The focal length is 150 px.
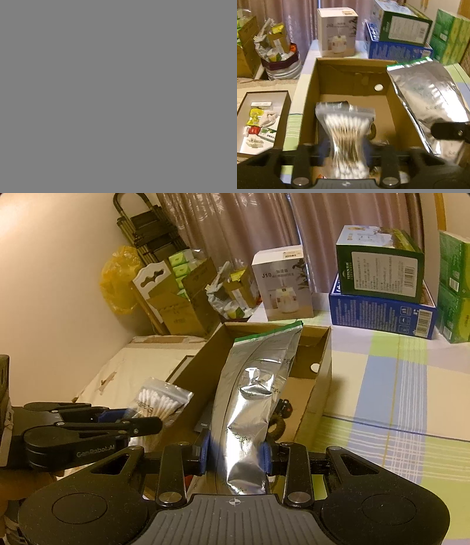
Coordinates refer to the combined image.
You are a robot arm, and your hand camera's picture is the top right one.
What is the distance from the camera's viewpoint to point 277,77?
1016mm

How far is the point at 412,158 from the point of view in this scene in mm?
78

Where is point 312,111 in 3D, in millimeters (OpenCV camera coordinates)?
(-90, 37, 323)

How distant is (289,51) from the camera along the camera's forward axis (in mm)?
1029

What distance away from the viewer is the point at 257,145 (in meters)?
0.556

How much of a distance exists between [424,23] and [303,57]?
1.347 meters

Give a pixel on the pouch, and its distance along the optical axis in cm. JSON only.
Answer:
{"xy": [427, 102], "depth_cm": 17.3}

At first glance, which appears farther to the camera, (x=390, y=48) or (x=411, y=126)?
(x=390, y=48)

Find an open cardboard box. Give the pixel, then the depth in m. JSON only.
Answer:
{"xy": [350, 65], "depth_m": 0.389}

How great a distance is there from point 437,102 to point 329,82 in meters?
0.313

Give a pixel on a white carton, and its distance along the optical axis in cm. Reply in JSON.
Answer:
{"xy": [338, 33], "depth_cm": 52.6}

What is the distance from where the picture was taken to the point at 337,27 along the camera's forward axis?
510 mm

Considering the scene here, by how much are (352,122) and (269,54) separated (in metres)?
1.007

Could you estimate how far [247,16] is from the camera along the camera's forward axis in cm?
91.3

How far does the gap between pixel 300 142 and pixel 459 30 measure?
0.750 m

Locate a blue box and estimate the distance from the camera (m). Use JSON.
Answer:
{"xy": [394, 51], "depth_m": 0.582}

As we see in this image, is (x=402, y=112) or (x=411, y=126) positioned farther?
(x=402, y=112)

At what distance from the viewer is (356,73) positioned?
1.329 ft

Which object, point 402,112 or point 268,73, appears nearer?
point 402,112

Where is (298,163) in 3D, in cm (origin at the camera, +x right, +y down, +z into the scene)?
(-2.9, 3.6, 7.0)

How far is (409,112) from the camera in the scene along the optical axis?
184mm
